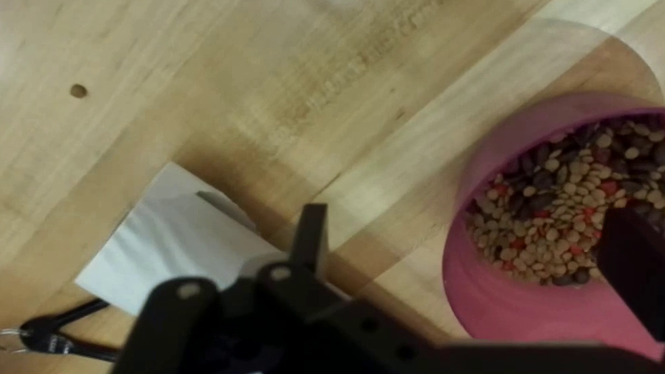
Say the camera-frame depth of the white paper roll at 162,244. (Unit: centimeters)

18.5 cm

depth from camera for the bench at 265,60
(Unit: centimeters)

19.5 cm

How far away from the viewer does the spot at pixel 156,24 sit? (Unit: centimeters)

19.2 cm

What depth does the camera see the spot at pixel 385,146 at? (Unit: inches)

8.2 in

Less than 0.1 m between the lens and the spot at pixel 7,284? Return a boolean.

False

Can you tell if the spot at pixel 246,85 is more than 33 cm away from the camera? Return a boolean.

False

